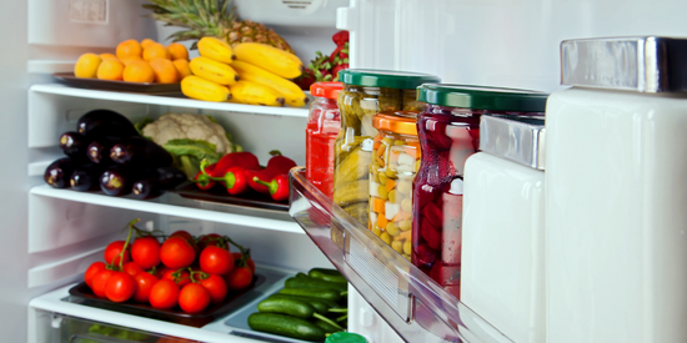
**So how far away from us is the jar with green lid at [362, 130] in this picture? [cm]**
The jar with green lid at [362, 130] sits about 77 centimetres away.

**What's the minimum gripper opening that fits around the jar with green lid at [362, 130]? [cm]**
The jar with green lid at [362, 130]: about 7 centimetres.

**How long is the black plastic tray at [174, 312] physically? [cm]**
Around 31 centimetres long.

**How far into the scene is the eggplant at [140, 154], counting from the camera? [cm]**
About 137 centimetres from the camera.

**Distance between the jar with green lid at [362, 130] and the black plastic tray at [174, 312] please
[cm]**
Around 70 centimetres.

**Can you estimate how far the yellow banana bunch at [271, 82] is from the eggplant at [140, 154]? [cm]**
roughly 25 centimetres

